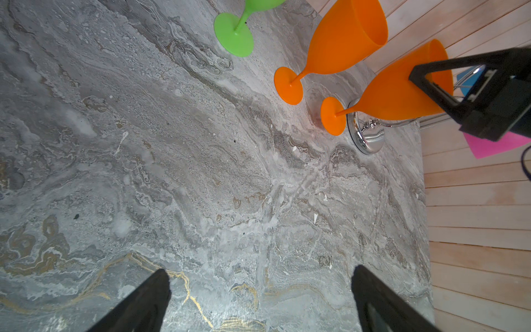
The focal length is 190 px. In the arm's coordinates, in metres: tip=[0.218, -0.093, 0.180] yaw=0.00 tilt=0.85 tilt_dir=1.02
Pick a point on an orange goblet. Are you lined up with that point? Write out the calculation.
Orange goblet: at (351, 32)
Going straight down, the gripper lands at: (188, 242)
Error right in the picture: about 0.141 m
Error up in the picture: about 0.235 m
Picture right, in the arm's axes = (cos(yaw), sin(yaw)) = (cos(0.00), sin(0.00)) = (1.000, 0.000)
Picture up, in the arm's axes = (-sin(yaw), cos(yaw)) = (0.000, 1.000)
Move = error right * picture right + error up * picture up = 0.141 * (1.000, 0.000) + 0.235 * (0.000, 1.000) = (0.141, 0.235) m
New position = tip + move = (0.218, -0.093) + (0.141, 0.235) = (0.359, 0.142) m
Distance to move = sqrt(0.141^2 + 0.235^2) = 0.274 m
Lined up (within 0.02 m)? 0.274 >= 0.02, so no
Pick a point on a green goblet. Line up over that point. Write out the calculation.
Green goblet: at (233, 33)
Going straight down, the gripper lands at: (188, 242)
Error right in the picture: about 0.047 m
Error up in the picture: about 0.320 m
Picture right, in the arm's axes = (cos(yaw), sin(yaw)) = (cos(0.00), sin(0.00)) = (1.000, 0.000)
Picture up, in the arm's axes = (-sin(yaw), cos(yaw)) = (0.000, 1.000)
Move = error right * picture right + error up * picture up = 0.047 * (1.000, 0.000) + 0.320 * (0.000, 1.000) = (0.047, 0.320) m
New position = tip + move = (0.218, -0.093) + (0.047, 0.320) = (0.265, 0.227) m
Distance to move = sqrt(0.047^2 + 0.320^2) = 0.323 m
Lined up before moving (within 0.02 m)? 0.323 >= 0.02, so no
